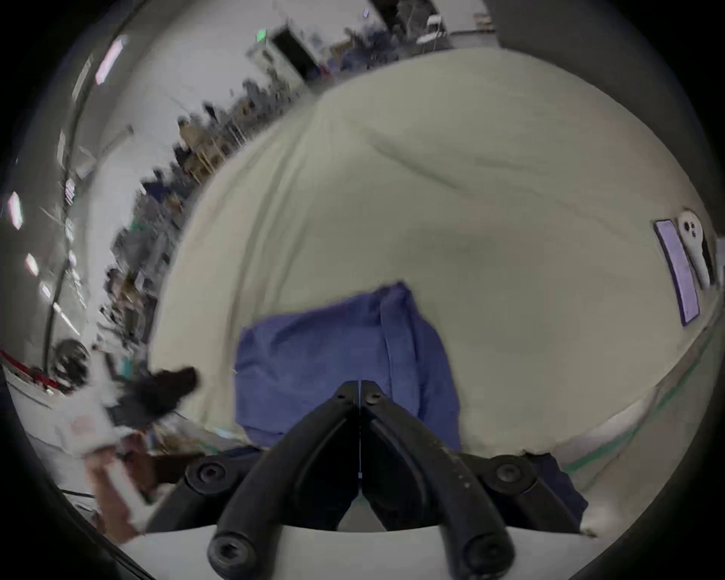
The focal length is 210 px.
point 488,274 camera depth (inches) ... 8.3
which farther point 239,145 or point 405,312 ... point 239,145
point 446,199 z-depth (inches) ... 10.4
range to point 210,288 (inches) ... 18.0
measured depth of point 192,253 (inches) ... 25.1
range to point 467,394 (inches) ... 7.2
